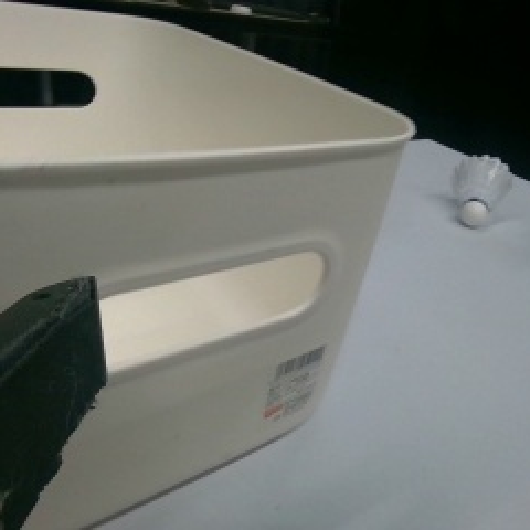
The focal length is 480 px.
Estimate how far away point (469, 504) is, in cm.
21.1
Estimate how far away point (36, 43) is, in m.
0.30
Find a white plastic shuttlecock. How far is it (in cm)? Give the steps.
Pixel: (480, 173)
Opposite edges: (456, 172), (496, 202)
Span in the image = √((496 - 456)² + (202 - 172)²) = 50 px
Physical span ≈ 5.5 cm
Depth = focal length × physical span / span in the image = 480 × 5.5 / 50 = 52.8 cm
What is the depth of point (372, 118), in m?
0.19
